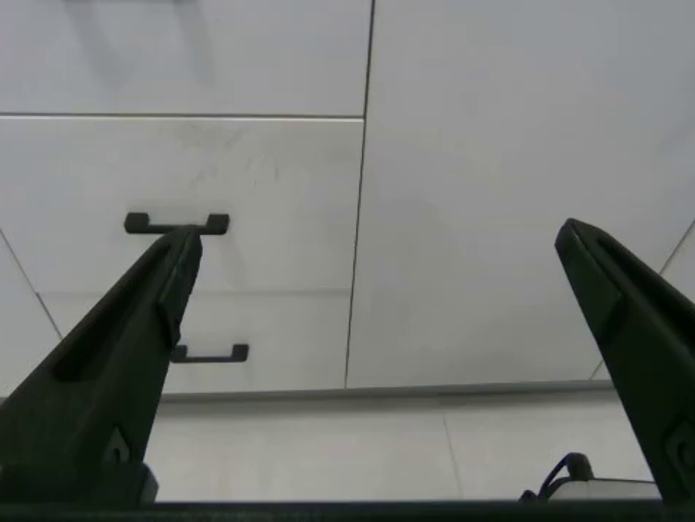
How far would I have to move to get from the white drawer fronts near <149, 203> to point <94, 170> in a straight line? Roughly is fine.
The segment joining the white drawer fronts near <149, 203> and point <94, 170> has a length of 6 centimetres.
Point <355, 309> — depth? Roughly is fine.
From the viewpoint of this photo, point <355, 309> is 59 centimetres away.
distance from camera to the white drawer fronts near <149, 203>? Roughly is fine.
From the viewpoint of this photo, the white drawer fronts near <149, 203> is 48 centimetres away.
